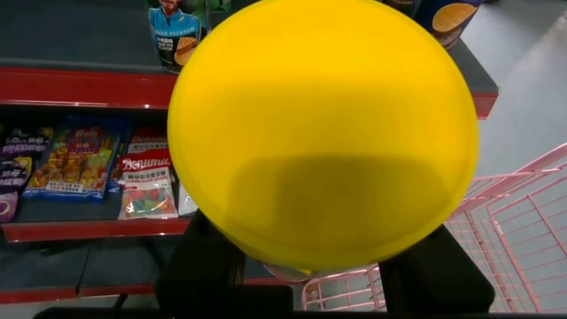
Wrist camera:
From this vantage point, how far off is the spot at (162, 192)? Measure in centimeters. Answer in JSON.
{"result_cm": 68.2}
how far away is the spot at (142, 206) from the camera in this shot
Measure in centimeters. Answer in JSON.
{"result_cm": 66.4}
So how far is the spot at (142, 206) from the spot at (40, 224)? Measure in centimeters. Answer in JSON.
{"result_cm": 21.0}
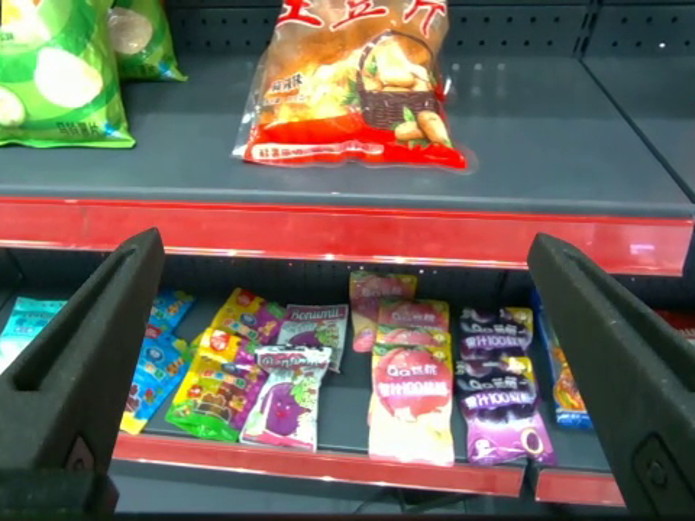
From this vantage point, how far off is the spot at (39, 154)? Measure in centimeters. Answer in JSON.
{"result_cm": 39.3}
how far away is the spot at (426, 197) from the camera in this shot
Measure in centimeters. Answer in JSON.
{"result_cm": 34.0}
So how far is the spot at (139, 71) from the spot at (10, 336)? Measure in centimeters. Answer in JSON.
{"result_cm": 49.2}
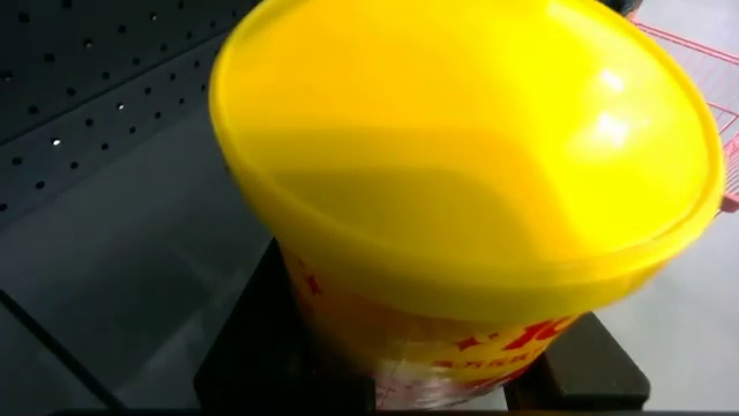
From this vantage point, how far off is the spot at (180, 116)? Measure in centimeters. Answer in JSON.
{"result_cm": 33.7}
how far away is the spot at (203, 34) from the camera in this shot
Measure in centimeters. Answer in JSON.
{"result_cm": 32.8}
So how far is the spot at (180, 116) from the spot at (203, 34)? Measure in centimeters. Answer in JSON.
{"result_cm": 7.4}
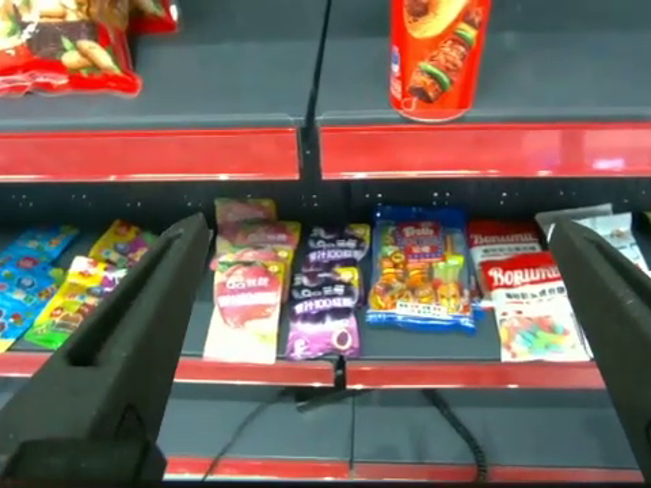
From this vantage point, how far off is the spot at (448, 183)? Measure in centimeters. Answer in JSON.
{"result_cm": 76.4}
how far away is the spot at (80, 222) from the camera in this shot
Measure in centimeters. Answer in JSON.
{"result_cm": 86.8}
So how far is the spot at (474, 82) from the spot at (452, 384)? Measure in centimeters. Answer in JSON.
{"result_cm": 46.5}
